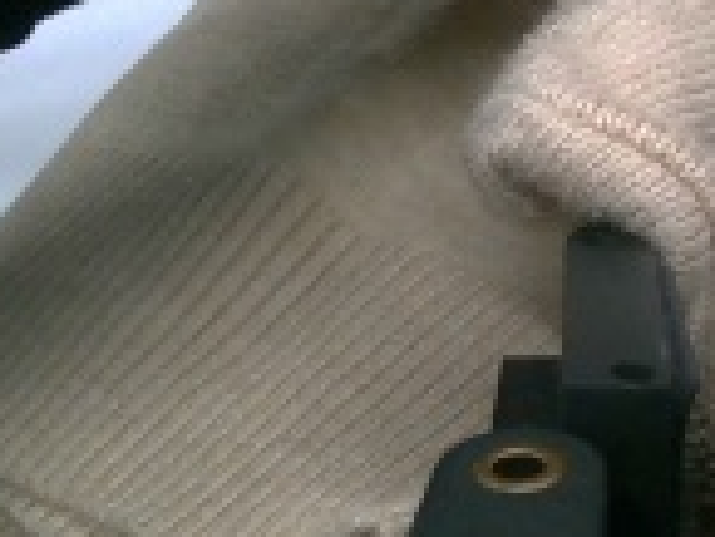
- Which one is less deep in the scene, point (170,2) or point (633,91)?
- point (633,91)
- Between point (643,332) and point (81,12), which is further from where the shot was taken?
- point (81,12)
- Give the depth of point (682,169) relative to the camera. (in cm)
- 10.1 cm
